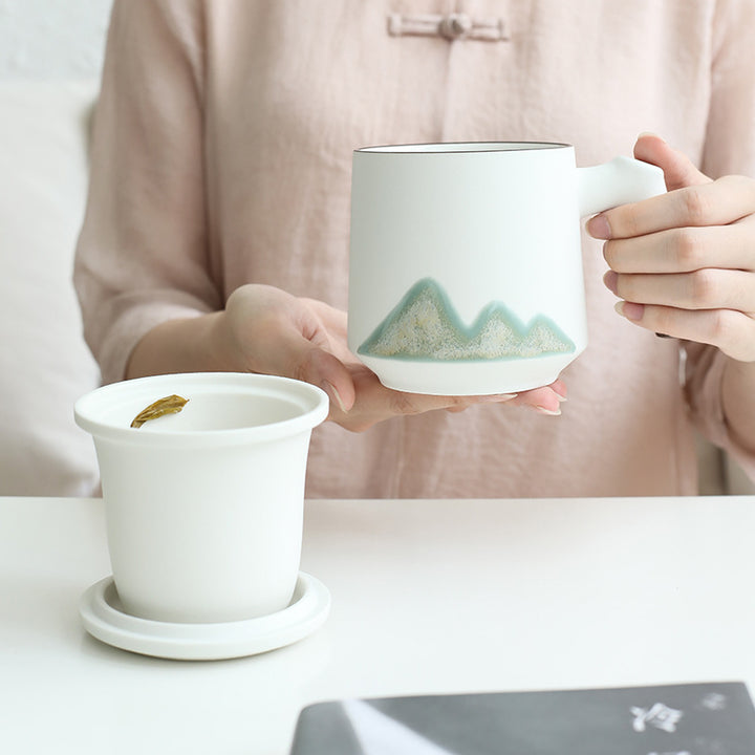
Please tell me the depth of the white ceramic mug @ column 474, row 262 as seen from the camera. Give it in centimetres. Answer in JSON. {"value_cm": 62.7}
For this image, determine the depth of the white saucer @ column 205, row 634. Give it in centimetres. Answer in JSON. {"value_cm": 58.5}
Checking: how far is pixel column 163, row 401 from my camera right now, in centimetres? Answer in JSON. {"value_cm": 61.7}
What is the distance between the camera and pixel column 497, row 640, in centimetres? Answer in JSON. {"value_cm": 60.6}
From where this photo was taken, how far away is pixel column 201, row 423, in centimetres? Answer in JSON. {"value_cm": 62.7}
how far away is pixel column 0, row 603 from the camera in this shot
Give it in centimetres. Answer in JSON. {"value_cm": 63.8}
